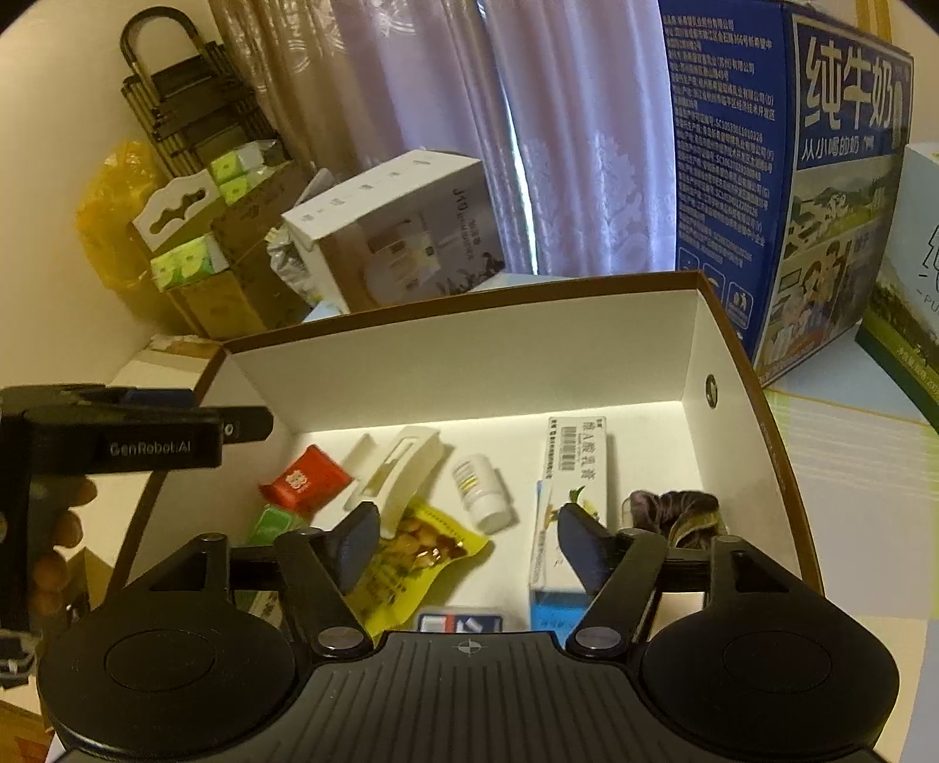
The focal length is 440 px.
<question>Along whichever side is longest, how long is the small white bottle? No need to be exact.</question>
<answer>2 inches</answer>
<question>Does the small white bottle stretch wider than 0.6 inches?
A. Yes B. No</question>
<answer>A</answer>
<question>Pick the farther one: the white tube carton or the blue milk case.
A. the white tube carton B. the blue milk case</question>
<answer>A</answer>
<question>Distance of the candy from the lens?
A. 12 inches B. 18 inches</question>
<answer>A</answer>
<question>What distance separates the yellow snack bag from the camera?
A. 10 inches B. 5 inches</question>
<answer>A</answer>
